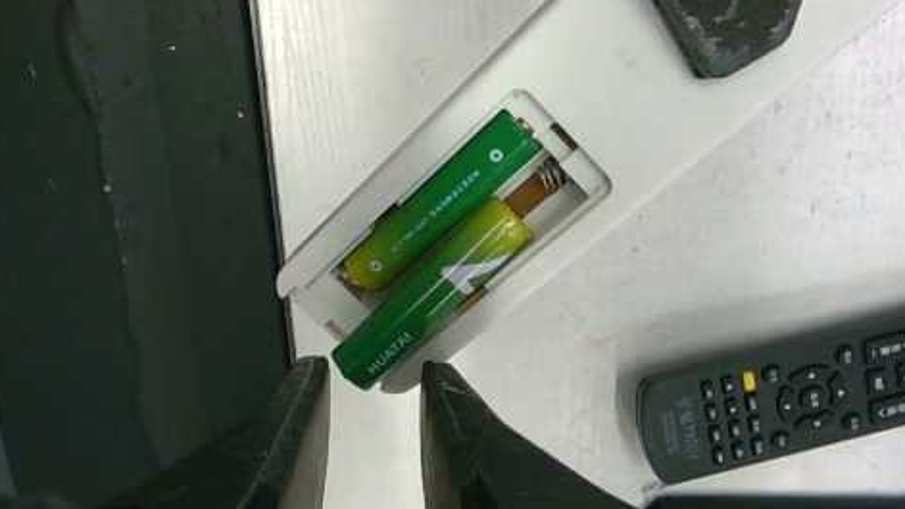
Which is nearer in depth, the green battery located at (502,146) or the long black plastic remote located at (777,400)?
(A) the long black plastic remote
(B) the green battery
B
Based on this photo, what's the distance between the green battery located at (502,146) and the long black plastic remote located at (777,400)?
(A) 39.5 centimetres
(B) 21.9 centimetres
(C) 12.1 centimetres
B
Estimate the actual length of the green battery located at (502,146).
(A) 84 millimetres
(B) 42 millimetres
B
